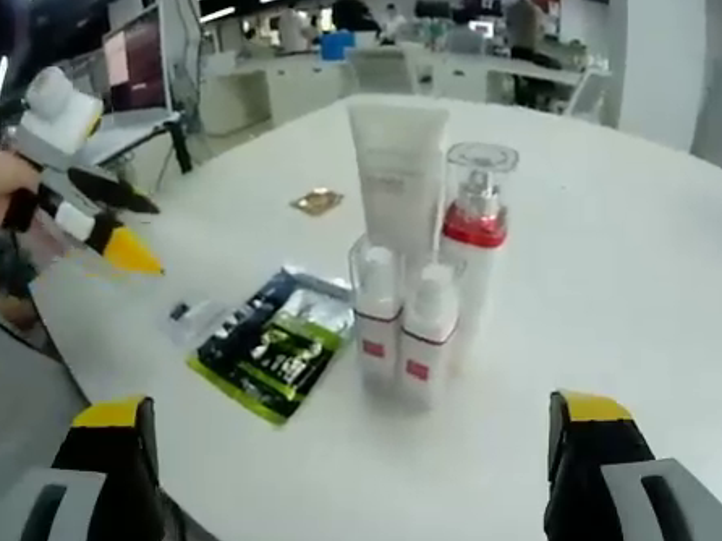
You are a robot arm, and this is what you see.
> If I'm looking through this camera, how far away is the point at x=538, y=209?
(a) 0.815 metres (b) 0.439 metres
b
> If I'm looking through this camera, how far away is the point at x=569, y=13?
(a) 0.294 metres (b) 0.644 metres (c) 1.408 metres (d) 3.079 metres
d
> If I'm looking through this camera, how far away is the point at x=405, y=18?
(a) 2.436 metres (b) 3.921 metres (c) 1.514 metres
b
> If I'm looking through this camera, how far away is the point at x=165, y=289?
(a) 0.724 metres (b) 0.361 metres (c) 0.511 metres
b
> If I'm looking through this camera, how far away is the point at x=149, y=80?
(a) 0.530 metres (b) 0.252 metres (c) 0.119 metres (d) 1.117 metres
a
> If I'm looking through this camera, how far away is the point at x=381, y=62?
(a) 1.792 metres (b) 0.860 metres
a
